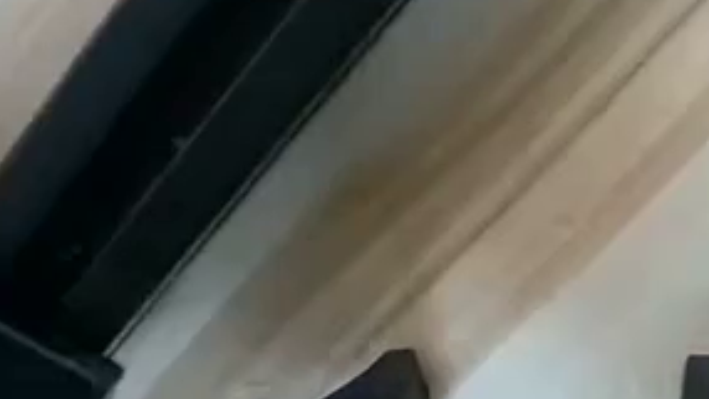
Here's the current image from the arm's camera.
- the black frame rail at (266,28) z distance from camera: 8.1 cm.
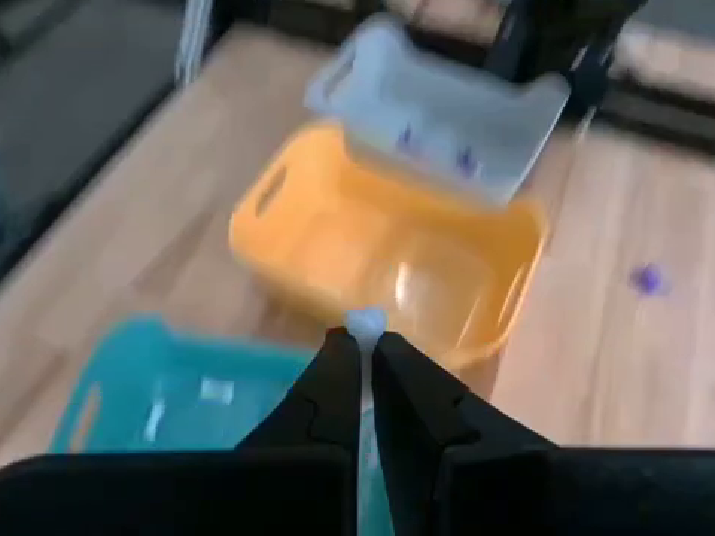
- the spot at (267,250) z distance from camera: 38.5 cm.
